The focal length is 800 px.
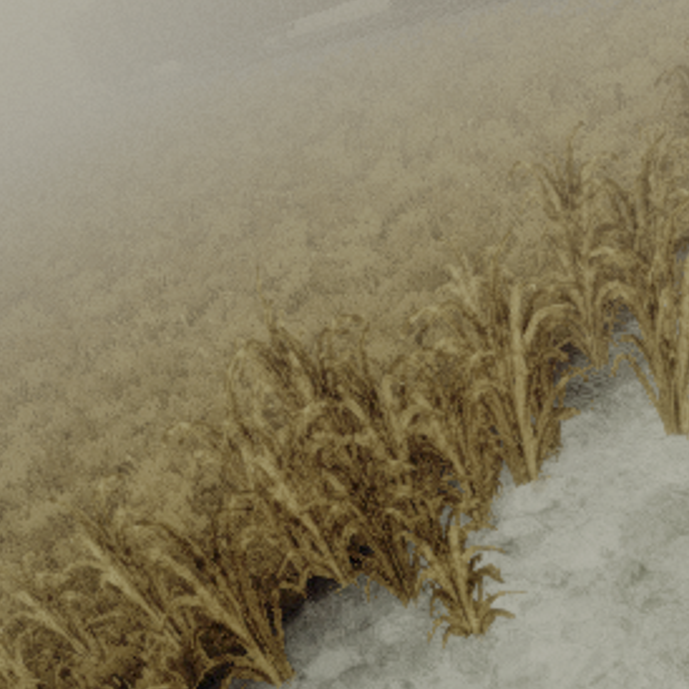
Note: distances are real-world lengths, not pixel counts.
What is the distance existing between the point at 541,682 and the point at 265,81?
2827 centimetres

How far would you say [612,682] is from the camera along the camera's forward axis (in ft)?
14.9

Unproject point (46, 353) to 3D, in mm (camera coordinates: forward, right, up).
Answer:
(13643, -4877, -259)

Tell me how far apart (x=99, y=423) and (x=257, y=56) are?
30.6 meters

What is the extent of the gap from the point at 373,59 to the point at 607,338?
19.4 meters

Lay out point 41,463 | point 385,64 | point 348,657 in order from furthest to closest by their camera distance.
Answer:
1. point 385,64
2. point 41,463
3. point 348,657

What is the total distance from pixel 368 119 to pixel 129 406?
10.1m

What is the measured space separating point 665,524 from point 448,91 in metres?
12.8

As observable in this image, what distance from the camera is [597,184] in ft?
22.4

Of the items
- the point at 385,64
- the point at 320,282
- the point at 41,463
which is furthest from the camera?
the point at 385,64

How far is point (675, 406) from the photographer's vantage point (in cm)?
594

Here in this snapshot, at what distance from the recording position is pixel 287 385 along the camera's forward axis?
21.0ft

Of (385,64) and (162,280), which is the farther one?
(385,64)

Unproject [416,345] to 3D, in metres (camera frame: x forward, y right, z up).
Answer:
(8.48, 0.75, -0.07)

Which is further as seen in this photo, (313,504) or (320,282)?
(320,282)

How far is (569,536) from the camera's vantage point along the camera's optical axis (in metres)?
5.73

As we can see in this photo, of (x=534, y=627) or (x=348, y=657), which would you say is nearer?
(x=534, y=627)

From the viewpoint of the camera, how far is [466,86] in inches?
670

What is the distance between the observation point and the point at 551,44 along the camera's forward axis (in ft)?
53.5

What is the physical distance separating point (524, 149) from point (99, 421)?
7.19m

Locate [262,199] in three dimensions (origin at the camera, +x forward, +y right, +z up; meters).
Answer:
(15.21, -1.43, 2.39)
